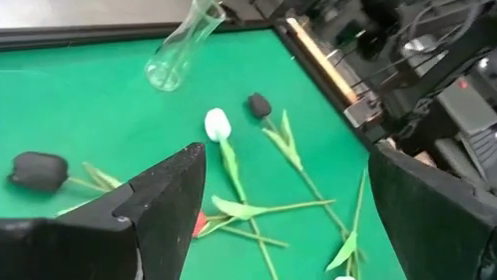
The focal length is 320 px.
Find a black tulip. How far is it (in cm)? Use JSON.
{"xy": [257, 103], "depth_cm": 58.5}
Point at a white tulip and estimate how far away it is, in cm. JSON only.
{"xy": [218, 124], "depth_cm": 48.3}
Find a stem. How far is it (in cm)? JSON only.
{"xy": [76, 180], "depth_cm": 34.0}
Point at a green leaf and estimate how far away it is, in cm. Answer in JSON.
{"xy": [242, 211], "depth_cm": 41.1}
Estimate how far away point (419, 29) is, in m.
0.48
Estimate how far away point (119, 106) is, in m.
0.43
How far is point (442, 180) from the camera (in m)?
0.08
